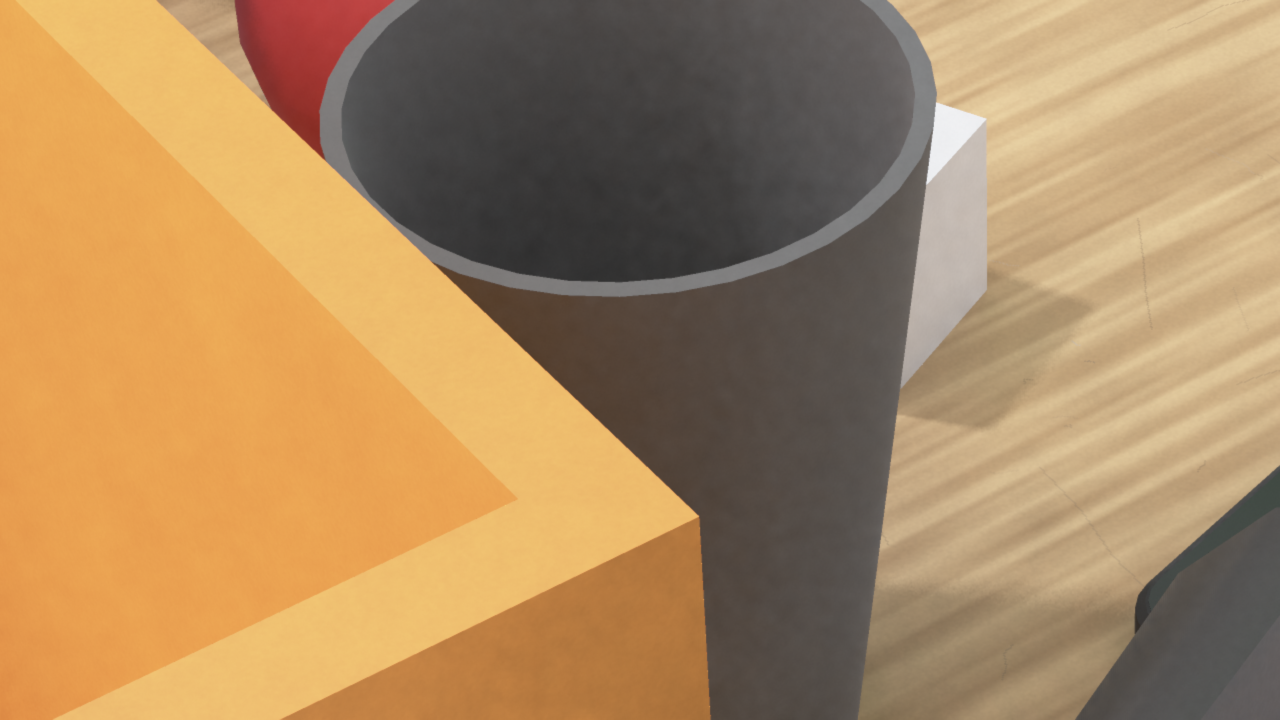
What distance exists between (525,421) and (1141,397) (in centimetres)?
27.6

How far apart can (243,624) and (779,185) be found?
5.21 inches

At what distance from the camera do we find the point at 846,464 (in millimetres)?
644

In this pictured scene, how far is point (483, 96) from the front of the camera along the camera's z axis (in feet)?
2.20

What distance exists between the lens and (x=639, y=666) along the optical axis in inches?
19.36

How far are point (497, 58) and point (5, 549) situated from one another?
0.10 meters

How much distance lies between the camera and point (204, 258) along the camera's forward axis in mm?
542

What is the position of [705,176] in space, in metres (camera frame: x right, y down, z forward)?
(0.010, -0.027, 0.684)

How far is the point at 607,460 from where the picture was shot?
49.2 centimetres

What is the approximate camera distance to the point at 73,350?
0.60 m

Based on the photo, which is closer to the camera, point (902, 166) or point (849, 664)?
point (902, 166)

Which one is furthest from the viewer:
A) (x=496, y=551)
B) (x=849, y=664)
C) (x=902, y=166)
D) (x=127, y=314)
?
(x=849, y=664)

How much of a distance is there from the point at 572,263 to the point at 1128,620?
105 mm

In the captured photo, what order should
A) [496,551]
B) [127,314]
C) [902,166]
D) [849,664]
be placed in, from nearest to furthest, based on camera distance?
[496,551] → [127,314] → [902,166] → [849,664]

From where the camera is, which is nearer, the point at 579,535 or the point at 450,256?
the point at 579,535

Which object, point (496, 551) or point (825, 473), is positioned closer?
point (496, 551)

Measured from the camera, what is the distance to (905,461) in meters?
0.75

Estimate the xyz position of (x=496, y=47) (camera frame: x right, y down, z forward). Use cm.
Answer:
(-2.1, -4.5, 66.8)

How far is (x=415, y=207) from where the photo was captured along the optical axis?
66.6 cm

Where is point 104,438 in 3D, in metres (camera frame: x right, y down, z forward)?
(-0.070, 0.010, 0.603)

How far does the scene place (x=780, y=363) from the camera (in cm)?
61.8

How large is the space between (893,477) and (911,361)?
0.085ft

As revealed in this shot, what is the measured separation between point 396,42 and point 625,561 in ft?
0.61
